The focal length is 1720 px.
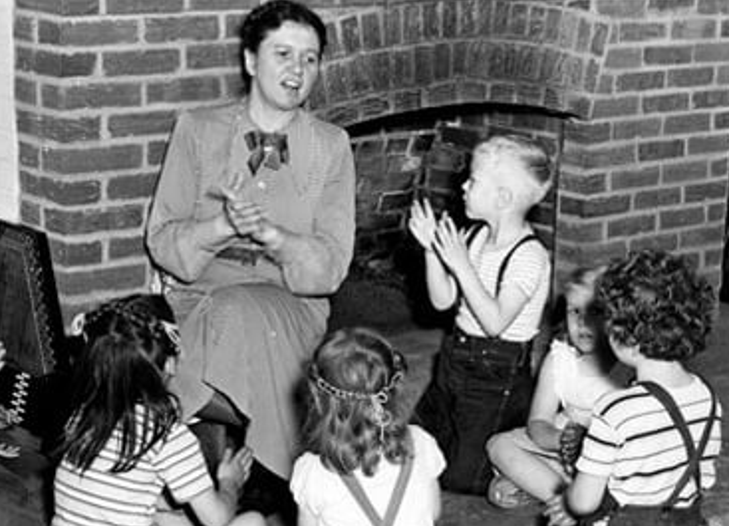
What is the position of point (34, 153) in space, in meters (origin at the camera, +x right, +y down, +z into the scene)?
(-0.95, -0.31, 4.95)

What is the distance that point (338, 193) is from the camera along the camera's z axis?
190 inches

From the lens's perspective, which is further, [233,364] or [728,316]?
[728,316]

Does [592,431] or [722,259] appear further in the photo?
[722,259]

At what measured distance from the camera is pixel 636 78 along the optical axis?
624cm

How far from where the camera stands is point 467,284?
465 centimetres

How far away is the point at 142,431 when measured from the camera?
12.8ft

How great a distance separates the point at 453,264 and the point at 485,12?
1505mm

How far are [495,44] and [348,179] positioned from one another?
131cm

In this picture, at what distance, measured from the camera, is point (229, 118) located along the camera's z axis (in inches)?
189

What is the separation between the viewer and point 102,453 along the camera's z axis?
3.90 metres

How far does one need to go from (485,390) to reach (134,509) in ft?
4.27

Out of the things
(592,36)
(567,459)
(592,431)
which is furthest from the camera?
(592,36)

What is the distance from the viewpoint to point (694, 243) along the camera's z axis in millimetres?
6643

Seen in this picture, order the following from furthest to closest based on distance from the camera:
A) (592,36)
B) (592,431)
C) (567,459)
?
(592,36) → (567,459) → (592,431)

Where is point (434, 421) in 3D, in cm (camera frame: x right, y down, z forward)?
(20, 46, 496)

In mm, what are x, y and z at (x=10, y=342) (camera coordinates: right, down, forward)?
(-1035, 233, 5019)

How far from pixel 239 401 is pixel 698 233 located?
274 centimetres

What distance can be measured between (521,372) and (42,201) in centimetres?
147

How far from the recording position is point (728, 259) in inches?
276

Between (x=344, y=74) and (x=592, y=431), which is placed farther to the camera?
(x=344, y=74)

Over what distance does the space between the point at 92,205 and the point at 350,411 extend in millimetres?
1488

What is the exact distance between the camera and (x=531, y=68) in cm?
605
